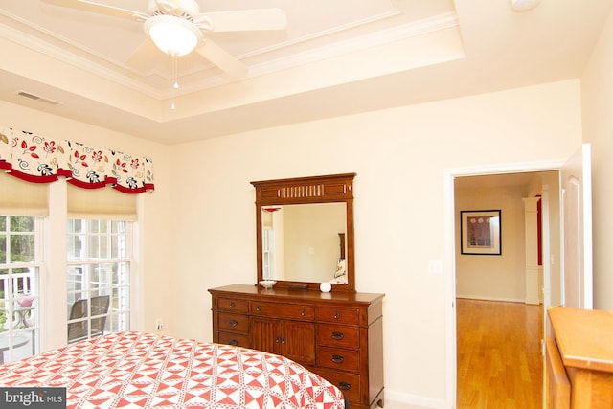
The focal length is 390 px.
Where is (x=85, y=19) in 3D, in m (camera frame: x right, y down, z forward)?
(-1.45, -1.22, 2.56)

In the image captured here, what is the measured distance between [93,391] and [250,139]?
2.93 meters

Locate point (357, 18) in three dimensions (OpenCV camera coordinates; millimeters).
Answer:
(340, -1233, 2580)

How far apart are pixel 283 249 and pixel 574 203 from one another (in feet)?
8.23

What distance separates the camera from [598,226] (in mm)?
2264

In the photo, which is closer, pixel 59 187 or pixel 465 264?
pixel 59 187

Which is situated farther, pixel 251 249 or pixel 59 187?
pixel 251 249

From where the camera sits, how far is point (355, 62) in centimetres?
288

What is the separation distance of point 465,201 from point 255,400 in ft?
25.4

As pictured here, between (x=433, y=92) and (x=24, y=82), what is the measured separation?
10.1 feet

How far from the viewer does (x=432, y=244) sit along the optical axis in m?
3.29

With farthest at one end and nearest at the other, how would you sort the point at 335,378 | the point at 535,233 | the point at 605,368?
the point at 535,233 → the point at 335,378 → the point at 605,368

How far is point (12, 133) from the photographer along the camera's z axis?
10.3ft

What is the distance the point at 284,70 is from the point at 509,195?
21.9 ft

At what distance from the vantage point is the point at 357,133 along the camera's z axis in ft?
12.0

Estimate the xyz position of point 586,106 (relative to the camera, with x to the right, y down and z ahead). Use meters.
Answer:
(1.89, -0.66, 2.62)

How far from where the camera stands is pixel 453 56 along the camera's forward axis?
2.52 metres

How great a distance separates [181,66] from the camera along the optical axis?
3.25m

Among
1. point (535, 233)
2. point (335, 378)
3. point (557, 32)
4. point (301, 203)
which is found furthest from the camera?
point (535, 233)

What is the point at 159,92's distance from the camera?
3.76m

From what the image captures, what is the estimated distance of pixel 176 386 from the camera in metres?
1.85

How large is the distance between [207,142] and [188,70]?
1.28 m

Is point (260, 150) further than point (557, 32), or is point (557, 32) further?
point (260, 150)
